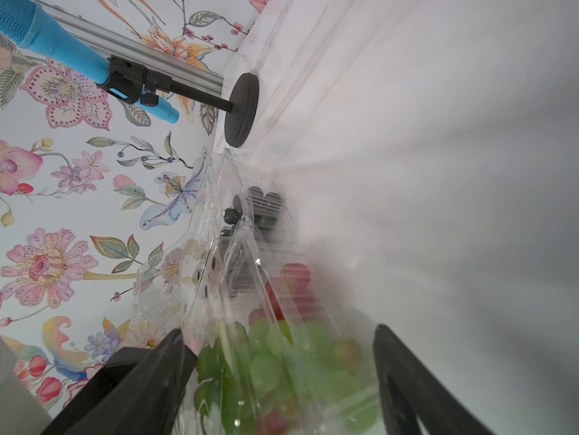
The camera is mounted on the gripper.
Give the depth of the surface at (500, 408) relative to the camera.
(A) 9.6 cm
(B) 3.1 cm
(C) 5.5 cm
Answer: A
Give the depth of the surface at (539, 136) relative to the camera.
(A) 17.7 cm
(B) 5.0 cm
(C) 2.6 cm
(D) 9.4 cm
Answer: D
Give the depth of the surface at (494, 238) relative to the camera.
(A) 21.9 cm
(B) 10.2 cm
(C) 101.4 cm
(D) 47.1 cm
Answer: B
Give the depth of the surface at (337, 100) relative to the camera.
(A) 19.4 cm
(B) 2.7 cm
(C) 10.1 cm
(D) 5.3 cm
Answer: A
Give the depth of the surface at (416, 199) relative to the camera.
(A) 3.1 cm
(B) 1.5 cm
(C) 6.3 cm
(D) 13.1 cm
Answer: D
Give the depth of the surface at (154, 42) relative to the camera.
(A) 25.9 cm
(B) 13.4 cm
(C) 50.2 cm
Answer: C
